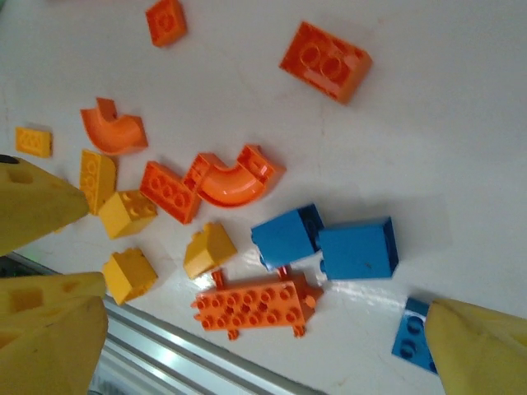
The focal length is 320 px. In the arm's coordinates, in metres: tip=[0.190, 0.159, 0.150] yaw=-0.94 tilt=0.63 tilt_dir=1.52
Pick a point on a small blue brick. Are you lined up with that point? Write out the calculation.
Small blue brick: pixel (359, 250)
Going straight down, the gripper lands at: (356, 242)
Error right in the picture ≈ 0.001 m
Error up in the picture ≈ -0.005 m
Picture right, in the arm's axes = (cos(yaw), sin(yaw)) = (cos(-0.94), sin(-0.94)) = (0.590, -0.808)
Picture up, in the arm's axes = (-sin(yaw), cos(yaw)) = (0.808, 0.590)
Move = error right × picture right + error up × picture up = 0.001 × (0.590, -0.808) + (-0.005) × (0.808, 0.590) = (-0.003, -0.004) m
Goal = tip + move = (0.190, 0.159) + (-0.003, -0.004) = (0.187, 0.155) m
Length of the move = √((-0.003)² + (-0.004)²) = 0.005 m
Lined up (within 0.02 m)? 0.005 < 0.02, so yes
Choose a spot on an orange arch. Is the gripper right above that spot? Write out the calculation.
Orange arch: pixel (116, 136)
Going straight down, the gripper lands at: (356, 242)
Error right in the picture ≈ -0.237 m
Error up in the picture ≈ 0.073 m
Picture right, in the arm's axes = (cos(yaw), sin(yaw)) = (cos(-0.94), sin(-0.94)) = (0.590, -0.808)
Picture up, in the arm's axes = (-sin(yaw), cos(yaw)) = (0.808, 0.590)
Move = error right × picture right + error up × picture up = -0.237 × (0.590, -0.808) + 0.073 × (0.808, 0.590) = (-0.081, 0.235) m
Goal = tip + move = (0.190, 0.159) + (-0.081, 0.235) = (0.109, 0.394) m
Length of the move = √((-0.081)² + 0.235²) = 0.249 m
Lined up (within 0.02 m)? 0.249 ≥ 0.02, so no
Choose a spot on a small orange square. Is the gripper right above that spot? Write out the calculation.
Small orange square: pixel (165, 16)
Going straight down, the gripper lands at: (356, 242)
Error right in the picture ≈ -0.172 m
Error up in the picture ≈ 0.171 m
Picture right, in the arm's axes = (cos(yaw), sin(yaw)) = (cos(-0.94), sin(-0.94)) = (0.590, -0.808)
Picture up, in the arm's axes = (-sin(yaw), cos(yaw)) = (0.808, 0.590)
Move = error right × picture right + error up × picture up = -0.172 × (0.590, -0.808) + 0.171 × (0.808, 0.590) = (0.037, 0.240) m
Goal = tip + move = (0.190, 0.159) + (0.037, 0.240) = (0.227, 0.399) m
Length of the move = √(0.037² + 0.240²) = 0.243 m
Lined up (within 0.02 m)? 0.243 ≥ 0.02, so no
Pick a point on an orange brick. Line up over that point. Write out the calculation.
Orange brick: pixel (332, 65)
Going straight down, the gripper lands at: (356, 242)
Error right in the picture ≈ -0.021 m
Error up in the picture ≈ 0.106 m
Picture right, in the arm's axes = (cos(yaw), sin(yaw)) = (cos(-0.94), sin(-0.94)) = (0.590, -0.808)
Picture up, in the arm's axes = (-sin(yaw), cos(yaw)) = (0.808, 0.590)
Move = error right × picture right + error up × picture up = -0.021 × (0.590, -0.808) + 0.106 × (0.808, 0.590) = (0.073, 0.080) m
Goal = tip + move = (0.190, 0.159) + (0.073, 0.080) = (0.263, 0.239) m
Length of the move = √(0.073² + 0.080²) = 0.108 m
Lined up before moving (within 0.02 m)? 0.108 ≥ 0.02, so no
